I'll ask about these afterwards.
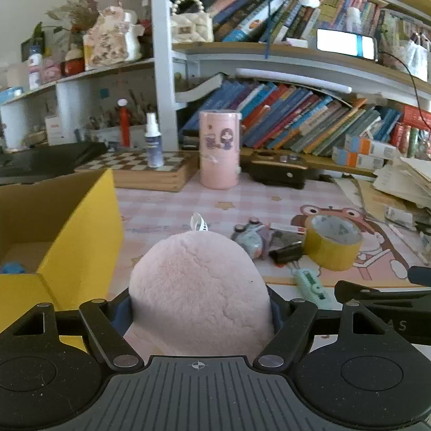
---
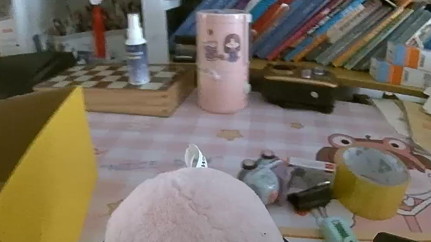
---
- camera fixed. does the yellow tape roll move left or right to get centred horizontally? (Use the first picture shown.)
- Left
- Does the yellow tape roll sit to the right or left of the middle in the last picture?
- Right
